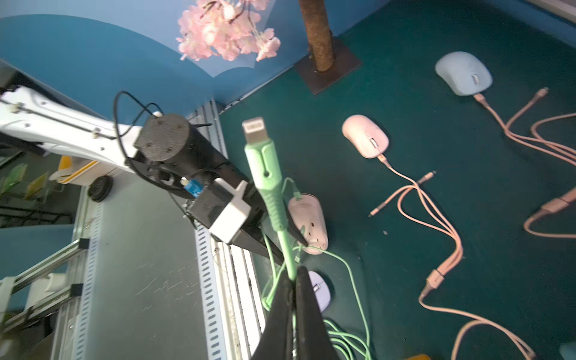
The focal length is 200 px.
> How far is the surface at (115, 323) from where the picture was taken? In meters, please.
0.488 m, roughly.
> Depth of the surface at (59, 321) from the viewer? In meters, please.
0.549 m, roughly.
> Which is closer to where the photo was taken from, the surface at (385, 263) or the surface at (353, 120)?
That's the surface at (385, 263).
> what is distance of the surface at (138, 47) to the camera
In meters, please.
Around 0.510 m.
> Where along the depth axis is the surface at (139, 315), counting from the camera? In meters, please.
Close to 0.474 m.
